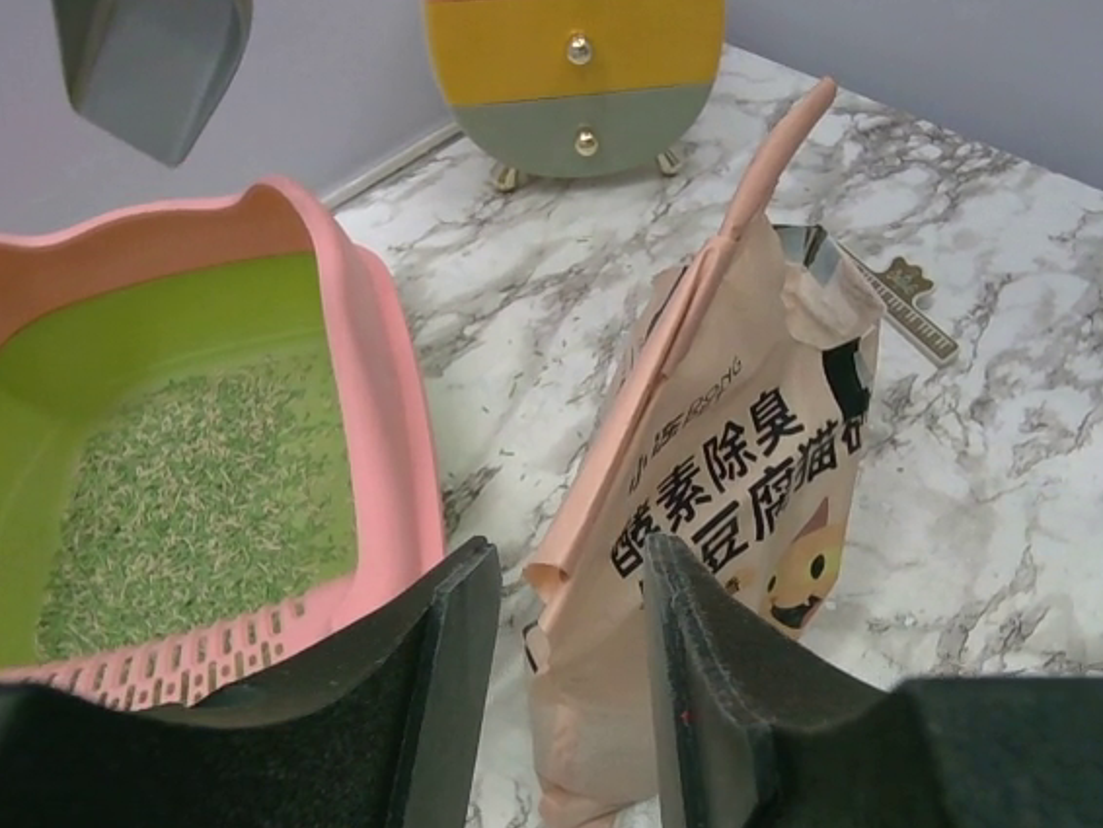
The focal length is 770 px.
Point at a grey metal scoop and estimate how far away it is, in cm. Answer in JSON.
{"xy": [152, 47], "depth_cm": 34.6}
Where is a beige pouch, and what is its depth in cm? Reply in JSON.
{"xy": [727, 441], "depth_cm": 28.8}
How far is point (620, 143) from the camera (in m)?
0.654
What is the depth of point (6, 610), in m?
0.449
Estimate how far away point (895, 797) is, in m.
0.036
